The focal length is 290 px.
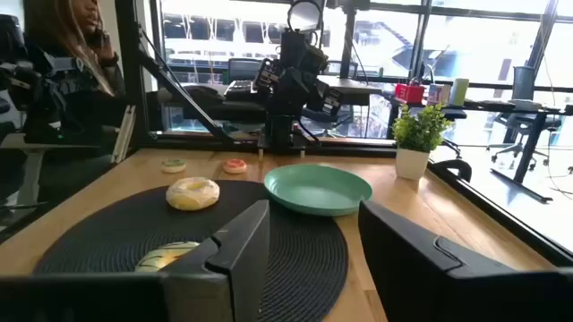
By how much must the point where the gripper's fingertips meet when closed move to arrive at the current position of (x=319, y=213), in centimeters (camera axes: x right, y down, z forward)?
(3.2, 6.0, 33.9)

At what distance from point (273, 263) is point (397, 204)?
281 mm

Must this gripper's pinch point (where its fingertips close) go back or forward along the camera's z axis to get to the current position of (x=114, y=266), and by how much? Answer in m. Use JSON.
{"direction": "forward", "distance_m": 0.224}

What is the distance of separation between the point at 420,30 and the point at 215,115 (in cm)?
311.8

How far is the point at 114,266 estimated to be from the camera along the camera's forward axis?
1.097 feet

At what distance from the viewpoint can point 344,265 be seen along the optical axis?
0.36 m

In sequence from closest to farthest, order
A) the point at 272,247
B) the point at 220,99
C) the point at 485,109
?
the point at 272,247
the point at 220,99
the point at 485,109

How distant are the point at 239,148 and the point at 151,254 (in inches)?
18.67

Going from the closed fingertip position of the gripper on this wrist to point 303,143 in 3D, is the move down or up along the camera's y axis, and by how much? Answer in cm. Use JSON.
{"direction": "up", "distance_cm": 6.9}

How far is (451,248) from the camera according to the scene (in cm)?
6.8

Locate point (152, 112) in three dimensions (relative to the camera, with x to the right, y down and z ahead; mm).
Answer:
(-362, -131, 757)

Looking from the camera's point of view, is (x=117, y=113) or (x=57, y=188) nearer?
(x=57, y=188)

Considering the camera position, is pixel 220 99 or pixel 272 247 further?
pixel 220 99

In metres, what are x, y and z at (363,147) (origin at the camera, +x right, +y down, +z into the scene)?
(0.202, -0.042, 0.811)

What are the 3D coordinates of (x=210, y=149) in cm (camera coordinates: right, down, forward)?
(-20.9, -3.3, 75.7)

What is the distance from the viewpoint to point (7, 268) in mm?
323

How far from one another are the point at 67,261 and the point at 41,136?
0.56 meters

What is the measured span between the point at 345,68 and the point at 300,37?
0.99 m

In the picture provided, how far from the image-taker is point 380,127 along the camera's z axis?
3174 mm

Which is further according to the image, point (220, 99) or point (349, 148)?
point (220, 99)

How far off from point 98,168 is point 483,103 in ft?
8.83

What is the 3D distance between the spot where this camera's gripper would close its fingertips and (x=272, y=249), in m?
0.29

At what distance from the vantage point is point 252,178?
604 millimetres

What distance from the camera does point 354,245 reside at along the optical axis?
0.40m

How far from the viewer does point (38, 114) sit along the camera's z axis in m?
0.71

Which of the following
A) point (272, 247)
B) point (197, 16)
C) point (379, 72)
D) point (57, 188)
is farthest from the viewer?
point (379, 72)

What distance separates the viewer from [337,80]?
141.9 cm
